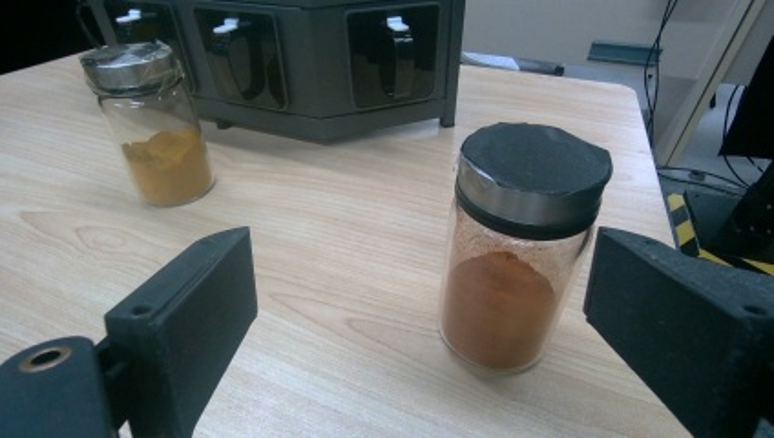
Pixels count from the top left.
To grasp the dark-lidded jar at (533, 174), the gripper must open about 5.8 cm.
